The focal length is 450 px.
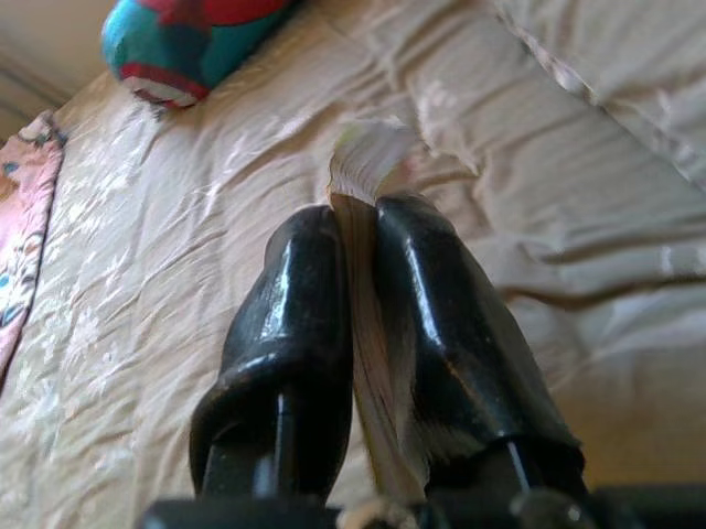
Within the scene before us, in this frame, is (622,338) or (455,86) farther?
(455,86)

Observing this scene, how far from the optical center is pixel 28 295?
0.729 metres

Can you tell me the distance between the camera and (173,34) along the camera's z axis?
2.239 ft

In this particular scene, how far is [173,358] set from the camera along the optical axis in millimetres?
475

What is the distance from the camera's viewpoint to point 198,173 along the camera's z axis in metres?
0.660

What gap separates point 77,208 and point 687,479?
936 millimetres

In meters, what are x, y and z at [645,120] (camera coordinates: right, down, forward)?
(0.200, -0.095, 0.292)

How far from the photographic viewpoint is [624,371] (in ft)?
0.837

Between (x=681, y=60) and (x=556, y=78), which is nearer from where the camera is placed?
(x=681, y=60)

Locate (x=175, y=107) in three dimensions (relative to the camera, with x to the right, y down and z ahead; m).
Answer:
(-0.312, -0.276, 0.784)

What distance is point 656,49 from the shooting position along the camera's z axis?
0.885 feet

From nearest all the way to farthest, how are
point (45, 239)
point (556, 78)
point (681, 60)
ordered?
1. point (681, 60)
2. point (556, 78)
3. point (45, 239)

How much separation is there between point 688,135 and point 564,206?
0.088m

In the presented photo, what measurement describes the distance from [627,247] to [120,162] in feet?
2.771

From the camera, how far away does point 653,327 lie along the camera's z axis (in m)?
0.257

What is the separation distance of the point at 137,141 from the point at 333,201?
2.873 ft

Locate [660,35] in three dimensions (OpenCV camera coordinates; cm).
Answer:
(19.3, -14.0, 26.9)

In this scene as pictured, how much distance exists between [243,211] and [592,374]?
426mm

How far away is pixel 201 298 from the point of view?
1.662 ft

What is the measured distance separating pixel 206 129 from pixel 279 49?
17.8cm

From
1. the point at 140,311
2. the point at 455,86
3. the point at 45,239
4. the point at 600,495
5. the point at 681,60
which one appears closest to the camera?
the point at 600,495

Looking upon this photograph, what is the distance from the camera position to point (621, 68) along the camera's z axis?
11.69 inches
